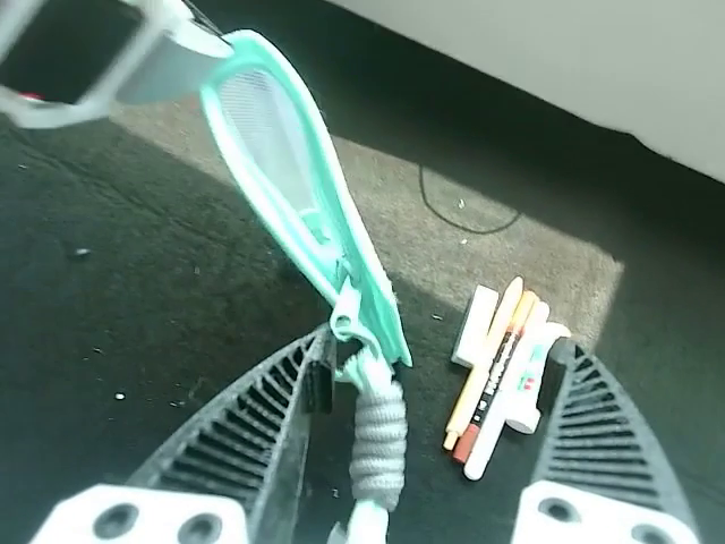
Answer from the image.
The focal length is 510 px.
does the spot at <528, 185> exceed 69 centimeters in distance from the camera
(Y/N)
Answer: N
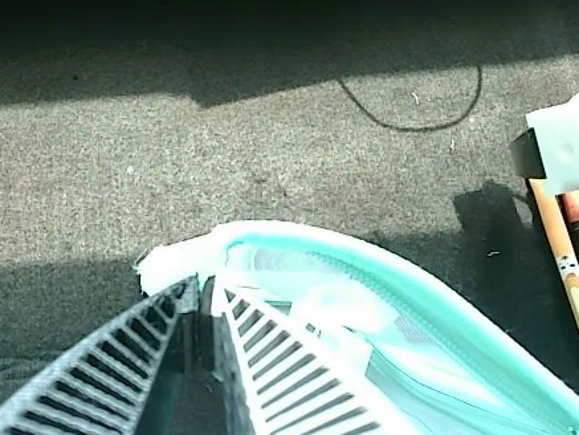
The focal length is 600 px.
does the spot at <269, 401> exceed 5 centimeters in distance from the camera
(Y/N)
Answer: Y
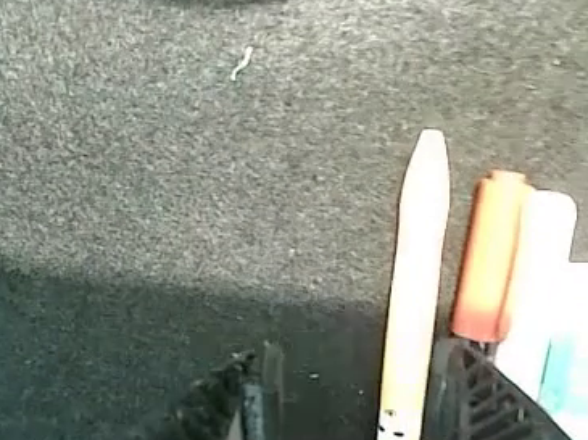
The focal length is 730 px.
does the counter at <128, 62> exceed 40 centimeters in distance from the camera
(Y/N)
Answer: N
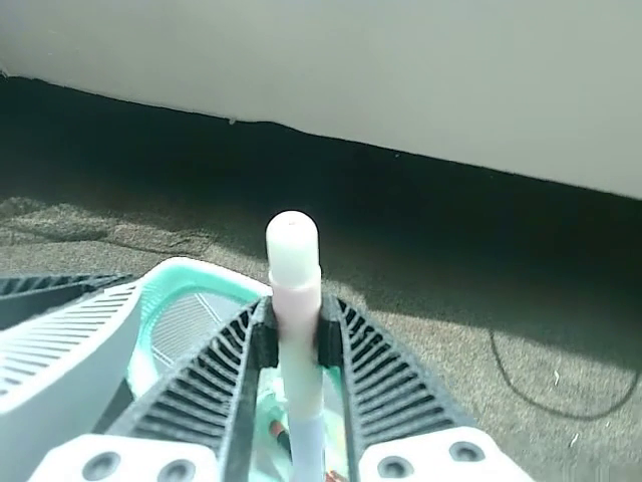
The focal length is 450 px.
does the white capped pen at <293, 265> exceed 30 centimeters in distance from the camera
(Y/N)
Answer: N
